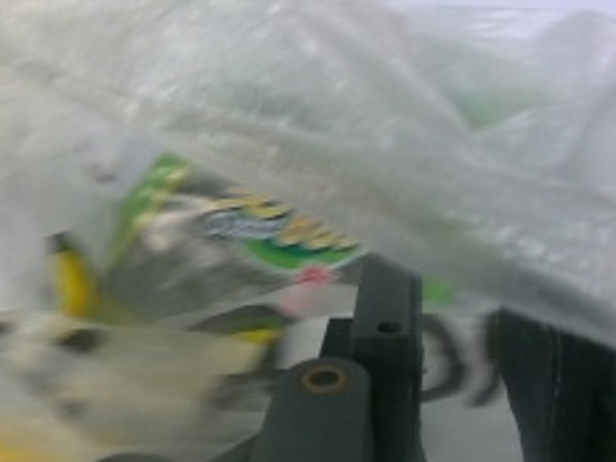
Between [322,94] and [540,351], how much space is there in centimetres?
15.5

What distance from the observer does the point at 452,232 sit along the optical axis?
17.7cm

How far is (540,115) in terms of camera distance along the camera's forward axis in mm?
197

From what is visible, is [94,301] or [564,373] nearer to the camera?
[564,373]

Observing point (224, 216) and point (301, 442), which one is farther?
point (224, 216)

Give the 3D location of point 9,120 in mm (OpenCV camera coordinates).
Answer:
(-112, -42, 245)

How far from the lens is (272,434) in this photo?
0.202 ft

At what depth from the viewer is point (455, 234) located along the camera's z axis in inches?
6.96

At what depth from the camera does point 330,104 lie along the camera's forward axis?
0.684 ft

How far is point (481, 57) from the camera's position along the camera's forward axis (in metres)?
0.213

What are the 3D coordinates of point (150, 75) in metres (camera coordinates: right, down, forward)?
(-0.059, -0.059, 0.237)

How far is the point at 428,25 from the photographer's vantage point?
0.226 m

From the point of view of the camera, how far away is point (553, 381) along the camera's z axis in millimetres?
69

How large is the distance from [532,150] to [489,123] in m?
0.018

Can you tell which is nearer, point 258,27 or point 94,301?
point 94,301

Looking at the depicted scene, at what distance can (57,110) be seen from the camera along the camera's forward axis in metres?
0.244

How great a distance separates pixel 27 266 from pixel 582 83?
8.09 inches

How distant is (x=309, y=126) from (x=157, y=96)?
0.203 ft

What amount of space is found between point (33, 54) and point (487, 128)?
18.3cm

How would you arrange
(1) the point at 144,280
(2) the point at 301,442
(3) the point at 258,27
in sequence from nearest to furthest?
(2) the point at 301,442
(1) the point at 144,280
(3) the point at 258,27

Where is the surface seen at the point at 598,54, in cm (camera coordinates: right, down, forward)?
(10.8, -6.7, 20.3)

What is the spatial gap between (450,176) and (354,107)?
44 millimetres

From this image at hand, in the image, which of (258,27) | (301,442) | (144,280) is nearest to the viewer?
(301,442)
